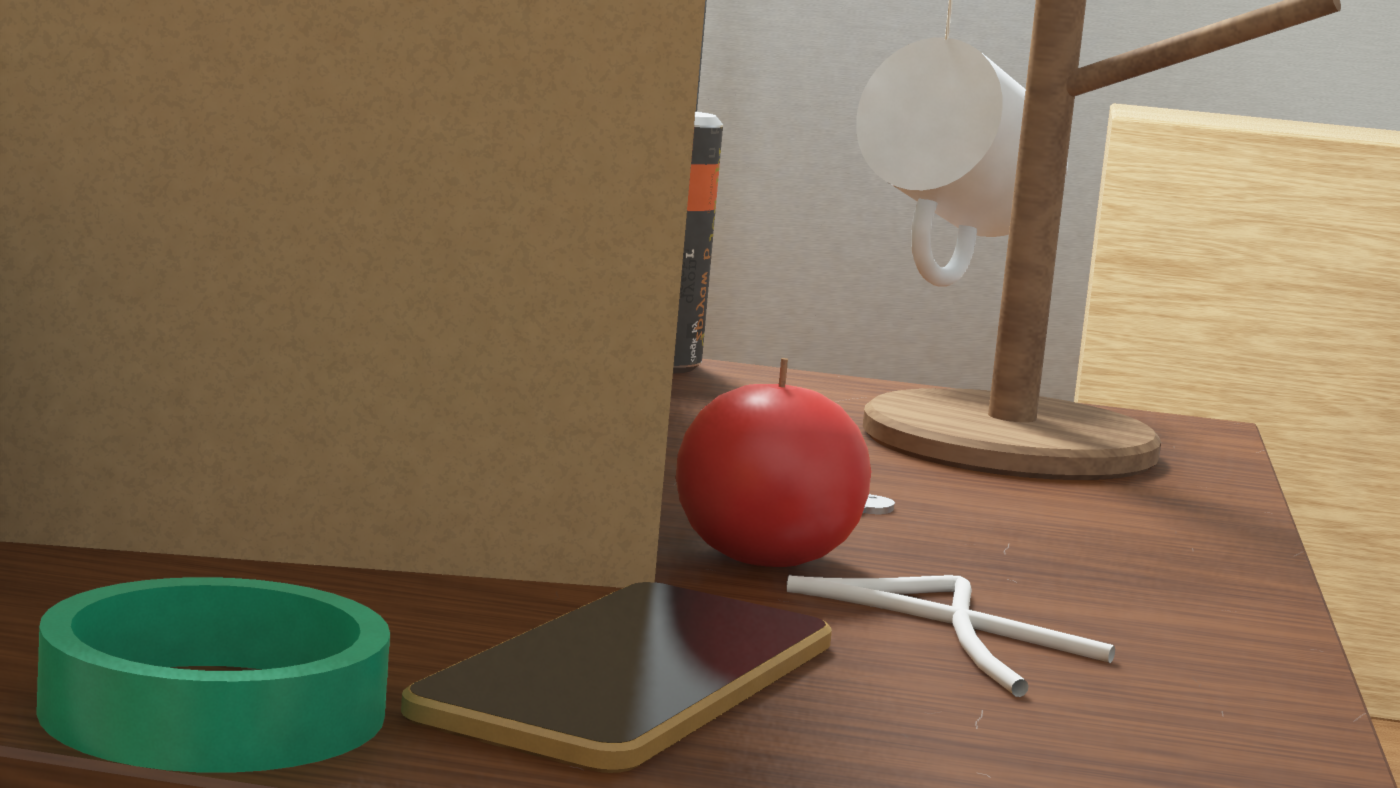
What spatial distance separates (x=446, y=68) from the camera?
2.350 ft

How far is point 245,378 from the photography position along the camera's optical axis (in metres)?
0.733

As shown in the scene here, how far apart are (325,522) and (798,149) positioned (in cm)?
363.6

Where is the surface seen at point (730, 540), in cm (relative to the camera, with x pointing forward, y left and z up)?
(77.5, -1.1, -5.1)

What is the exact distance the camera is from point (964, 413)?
1.043 meters

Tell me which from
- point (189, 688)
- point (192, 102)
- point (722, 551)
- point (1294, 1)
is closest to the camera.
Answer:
point (189, 688)

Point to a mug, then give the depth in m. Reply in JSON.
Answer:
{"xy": [945, 143], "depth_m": 1.095}

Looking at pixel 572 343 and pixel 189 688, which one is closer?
pixel 189 688

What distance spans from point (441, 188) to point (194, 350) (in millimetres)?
98

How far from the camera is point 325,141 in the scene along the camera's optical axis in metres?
0.719

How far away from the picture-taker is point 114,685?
55.3 centimetres

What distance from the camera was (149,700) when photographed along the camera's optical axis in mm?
551

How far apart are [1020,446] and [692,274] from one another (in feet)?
0.776

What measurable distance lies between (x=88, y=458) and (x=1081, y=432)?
1.560 ft

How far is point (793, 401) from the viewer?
0.776 meters

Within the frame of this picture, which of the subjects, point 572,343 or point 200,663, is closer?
point 200,663

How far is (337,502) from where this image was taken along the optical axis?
29.23 inches

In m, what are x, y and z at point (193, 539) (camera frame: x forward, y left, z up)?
(0.743, 0.170, -0.049)
